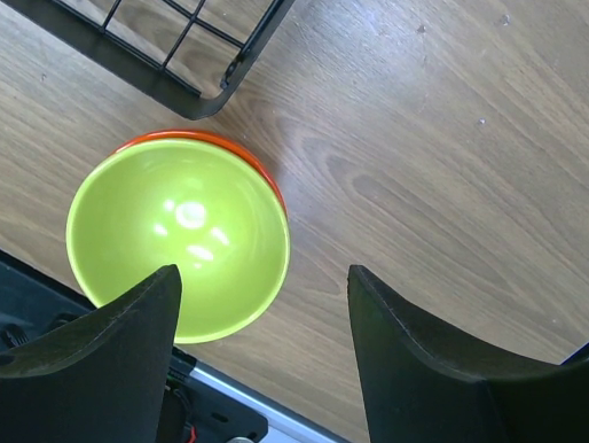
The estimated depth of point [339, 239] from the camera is thirty-two centimetres.
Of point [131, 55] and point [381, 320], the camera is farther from point [131, 55].
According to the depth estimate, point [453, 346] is eight centimetres from the camera.
